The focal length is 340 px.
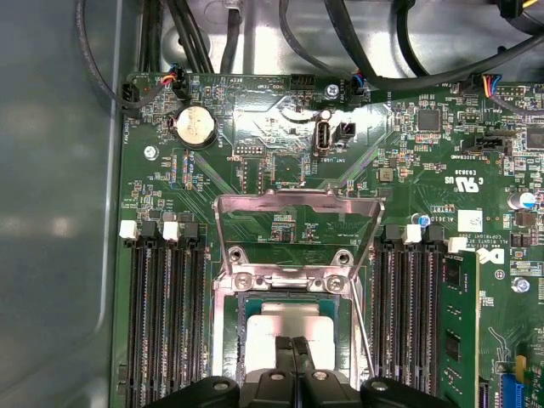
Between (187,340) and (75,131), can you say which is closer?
(75,131)

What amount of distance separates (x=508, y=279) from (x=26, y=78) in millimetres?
229

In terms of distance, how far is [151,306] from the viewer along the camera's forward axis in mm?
171

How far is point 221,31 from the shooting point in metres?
0.197

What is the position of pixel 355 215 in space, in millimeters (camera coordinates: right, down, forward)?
(43, 4, 172)

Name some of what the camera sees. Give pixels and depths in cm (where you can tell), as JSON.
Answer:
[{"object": "memory module", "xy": [459, 322], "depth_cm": 15.1}, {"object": "cpu cover", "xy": [298, 202]}]

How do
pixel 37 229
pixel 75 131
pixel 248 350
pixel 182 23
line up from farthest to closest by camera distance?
pixel 182 23
pixel 248 350
pixel 75 131
pixel 37 229

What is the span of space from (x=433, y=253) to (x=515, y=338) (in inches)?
2.51

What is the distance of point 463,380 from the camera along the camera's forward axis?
14.7 centimetres

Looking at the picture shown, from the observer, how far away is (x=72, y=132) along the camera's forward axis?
138 millimetres

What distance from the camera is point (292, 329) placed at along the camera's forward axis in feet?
0.541

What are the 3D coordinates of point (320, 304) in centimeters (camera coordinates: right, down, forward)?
(2.4, 4.8, 16.7)

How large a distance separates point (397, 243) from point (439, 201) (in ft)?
0.109

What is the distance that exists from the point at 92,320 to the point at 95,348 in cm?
1.4

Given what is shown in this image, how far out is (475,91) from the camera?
175 mm

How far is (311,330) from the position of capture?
6.47 inches

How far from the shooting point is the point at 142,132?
0.178m

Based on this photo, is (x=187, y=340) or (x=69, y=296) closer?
(x=69, y=296)
